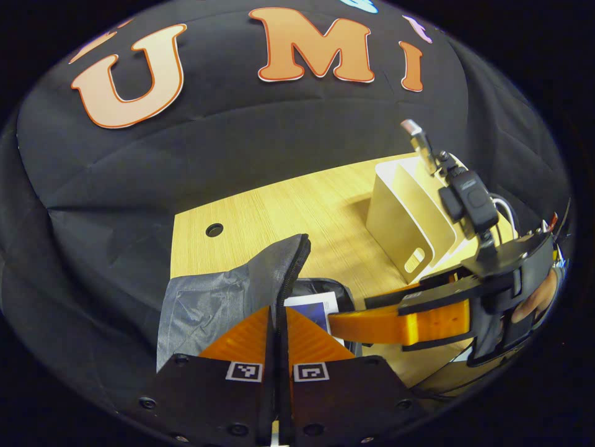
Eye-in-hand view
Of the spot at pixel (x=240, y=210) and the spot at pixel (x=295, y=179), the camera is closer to the spot at pixel (x=240, y=210).
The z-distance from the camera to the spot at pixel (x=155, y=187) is 492 mm.
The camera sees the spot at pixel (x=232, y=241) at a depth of 528 mm.
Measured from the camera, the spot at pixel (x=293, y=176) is 705 mm away.
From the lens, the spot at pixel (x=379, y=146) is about 727 mm away.
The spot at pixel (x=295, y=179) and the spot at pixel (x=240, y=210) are 246 mm apart.
